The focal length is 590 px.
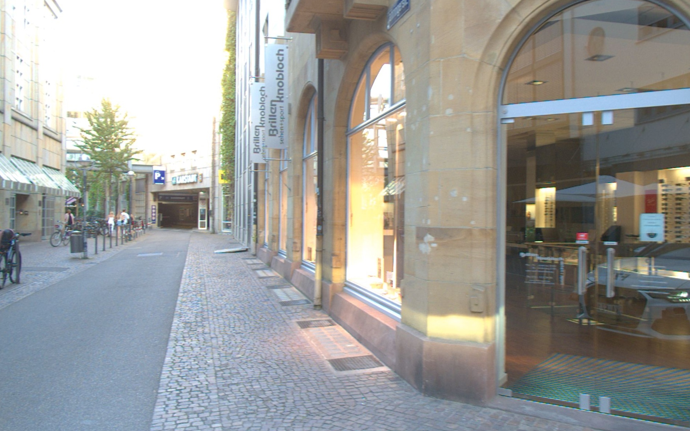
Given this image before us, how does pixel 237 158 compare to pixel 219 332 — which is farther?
pixel 237 158

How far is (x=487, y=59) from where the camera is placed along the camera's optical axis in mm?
4682

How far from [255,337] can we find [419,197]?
3067 millimetres

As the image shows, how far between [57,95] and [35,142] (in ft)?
20.1

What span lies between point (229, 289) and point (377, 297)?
536 cm

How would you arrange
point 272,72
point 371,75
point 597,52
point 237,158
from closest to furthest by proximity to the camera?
point 597,52, point 371,75, point 272,72, point 237,158

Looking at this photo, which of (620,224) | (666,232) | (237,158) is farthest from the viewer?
(237,158)

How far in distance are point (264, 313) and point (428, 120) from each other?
16.1 feet

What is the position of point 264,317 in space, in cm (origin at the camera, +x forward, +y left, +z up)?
(858, 117, -141)

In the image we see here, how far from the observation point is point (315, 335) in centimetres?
726

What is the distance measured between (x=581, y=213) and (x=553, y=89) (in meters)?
11.9

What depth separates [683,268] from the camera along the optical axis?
402 cm

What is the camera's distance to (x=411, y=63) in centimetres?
537

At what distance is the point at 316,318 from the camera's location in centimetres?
829

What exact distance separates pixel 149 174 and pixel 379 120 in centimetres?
5160

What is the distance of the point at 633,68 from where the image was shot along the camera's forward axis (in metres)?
6.85

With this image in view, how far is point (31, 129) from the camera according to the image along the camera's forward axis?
28929 millimetres

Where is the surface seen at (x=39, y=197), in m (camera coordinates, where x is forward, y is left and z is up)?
(30.22, 15.55, 0.86)

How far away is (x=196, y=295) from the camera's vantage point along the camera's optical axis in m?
10.9

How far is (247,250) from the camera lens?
23.2 meters

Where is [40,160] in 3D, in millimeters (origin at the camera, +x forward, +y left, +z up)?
(30269, 15557, 2668)

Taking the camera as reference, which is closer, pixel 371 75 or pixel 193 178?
pixel 371 75

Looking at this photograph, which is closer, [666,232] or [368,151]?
[666,232]
